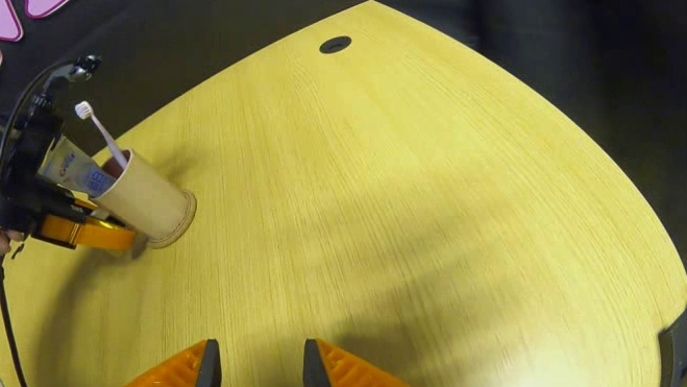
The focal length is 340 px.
* **estimated depth of the cup at pixel x=148, y=196:** 31.8 cm
* **the coaster at pixel x=188, y=219–the cup at pixel x=148, y=196 distance:** 5.7 cm
* **measured depth of the coaster at pixel x=188, y=219:** 35.3 cm
* **viewer distance to the spot at x=532, y=152:** 26.2 cm
* **the spot at x=521, y=145 → the spot at x=78, y=102 length:** 70.3 cm
* **the spot at x=113, y=295 or the spot at x=521, y=145 in front:** the spot at x=521, y=145
* **distance from camera to the spot at x=387, y=207:** 28.2 cm
